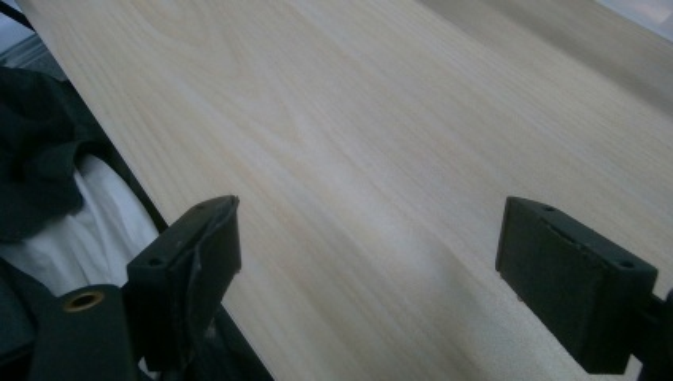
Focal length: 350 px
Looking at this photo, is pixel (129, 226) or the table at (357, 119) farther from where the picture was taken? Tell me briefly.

Between pixel (129, 226) and the table at (357, 119), the one lying at greater depth is pixel (129, 226).

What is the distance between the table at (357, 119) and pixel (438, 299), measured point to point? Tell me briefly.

The 3D distance between the table at (357, 119) and pixel (438, 299) comes to 0.080 meters.

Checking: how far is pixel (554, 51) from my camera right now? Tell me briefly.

From where the picture was taken, pixel (554, 51) is about 0.157 meters away.

